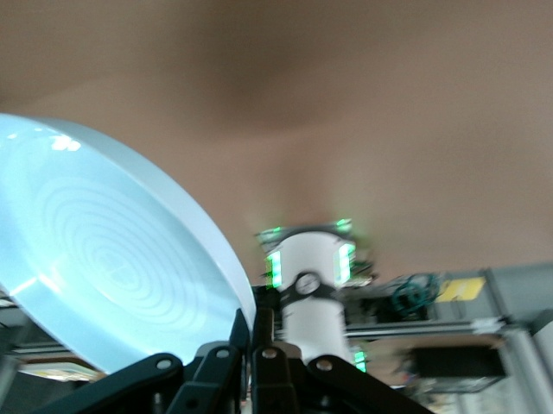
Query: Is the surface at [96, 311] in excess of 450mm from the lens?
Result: nope
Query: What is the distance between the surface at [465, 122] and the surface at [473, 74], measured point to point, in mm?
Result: 78mm
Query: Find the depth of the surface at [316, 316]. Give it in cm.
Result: 59.6cm
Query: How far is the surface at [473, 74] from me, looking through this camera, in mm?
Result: 415mm
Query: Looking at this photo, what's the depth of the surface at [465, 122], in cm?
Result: 47.5cm
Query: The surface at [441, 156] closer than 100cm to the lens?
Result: yep
